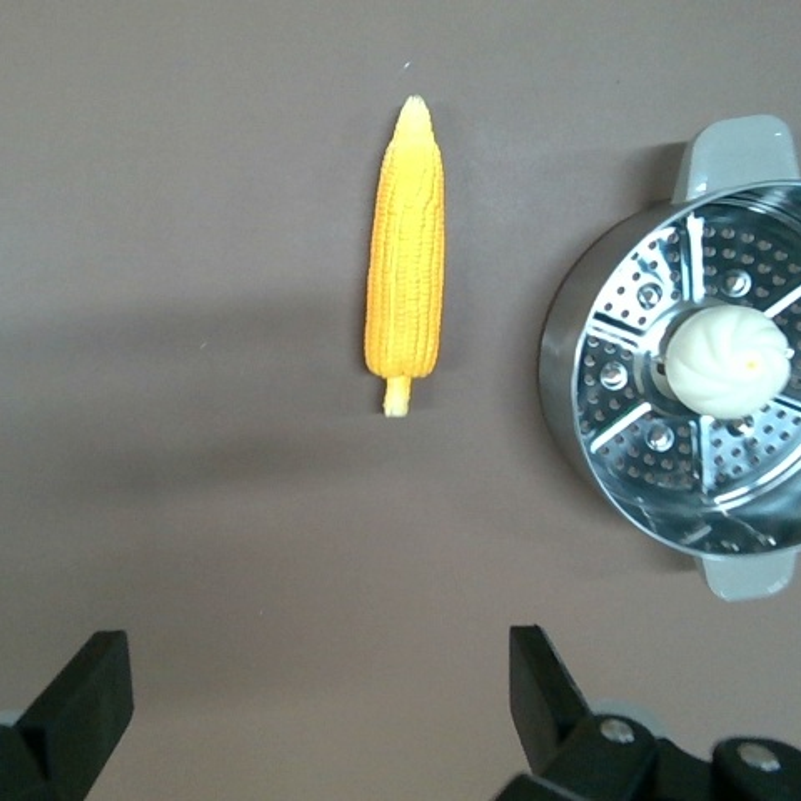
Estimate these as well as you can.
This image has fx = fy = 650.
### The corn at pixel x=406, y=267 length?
20.7 centimeters.

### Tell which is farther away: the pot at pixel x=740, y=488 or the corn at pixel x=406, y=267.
The pot.

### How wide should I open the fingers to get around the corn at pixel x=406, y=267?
4.6 centimeters.

